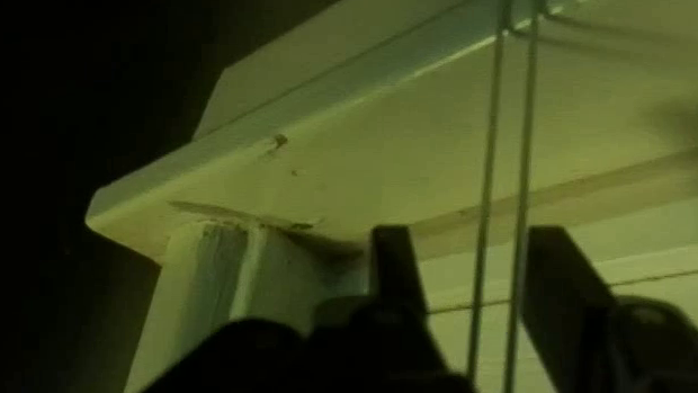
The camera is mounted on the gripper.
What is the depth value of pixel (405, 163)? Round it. 23 cm.
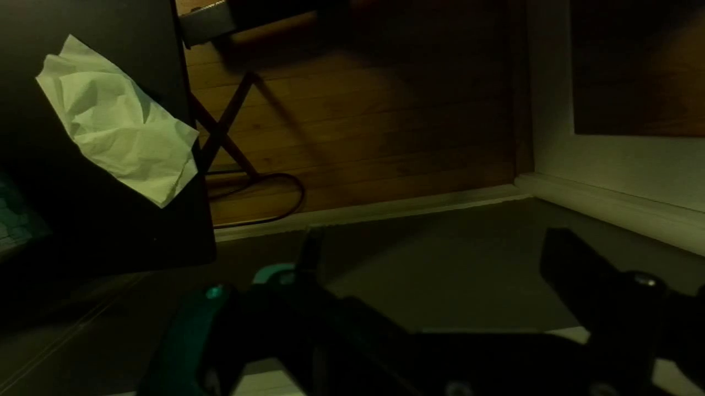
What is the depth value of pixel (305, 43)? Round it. 110 cm.
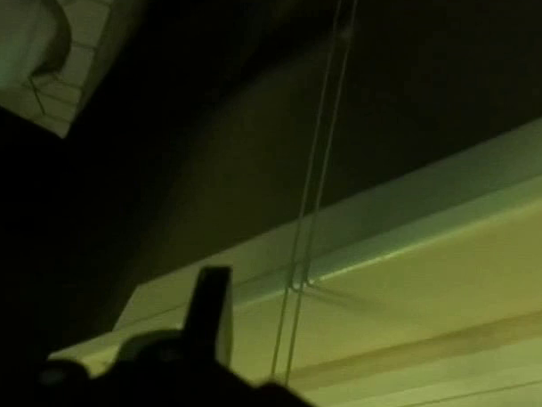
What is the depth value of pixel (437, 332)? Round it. 28 cm.
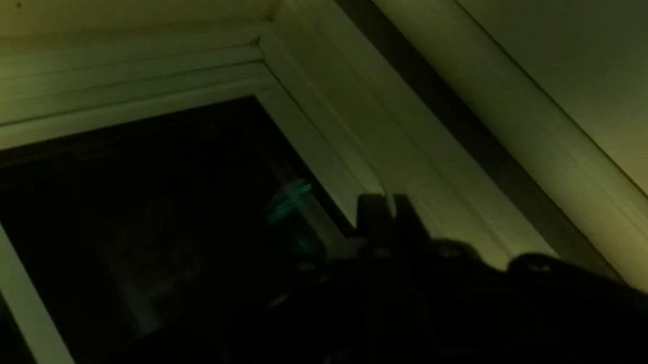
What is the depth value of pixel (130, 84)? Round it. 40 cm.
